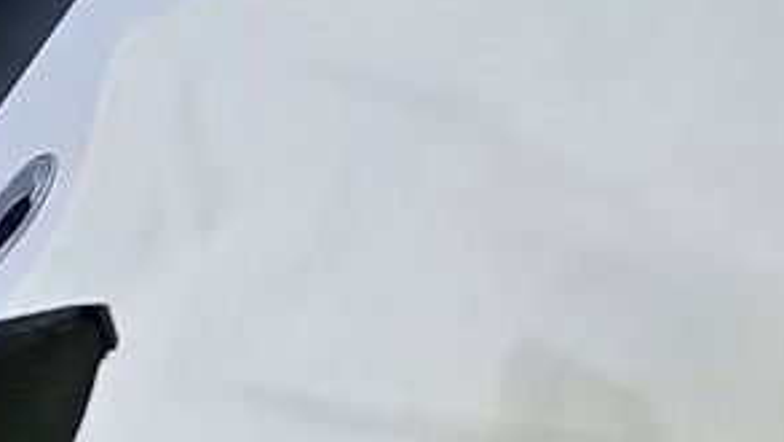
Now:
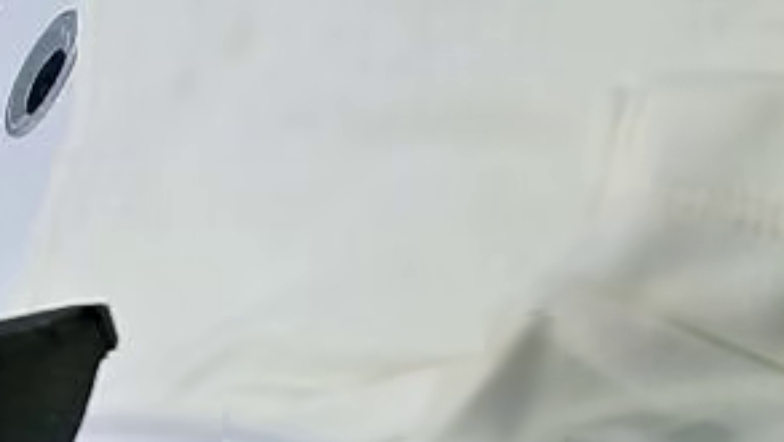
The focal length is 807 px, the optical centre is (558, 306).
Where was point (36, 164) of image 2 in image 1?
out of view
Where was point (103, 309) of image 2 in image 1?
on the gripper
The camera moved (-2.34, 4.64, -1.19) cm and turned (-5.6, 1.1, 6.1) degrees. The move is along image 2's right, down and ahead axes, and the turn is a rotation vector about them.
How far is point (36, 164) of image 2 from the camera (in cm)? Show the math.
Same point in image 1: out of view, so can't triangulate
Depth ≈ 33.4 cm
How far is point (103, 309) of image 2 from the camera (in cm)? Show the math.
Same point in image 1: it moves with the camera, so can't triangulate
Depth ≈ 9.8 cm
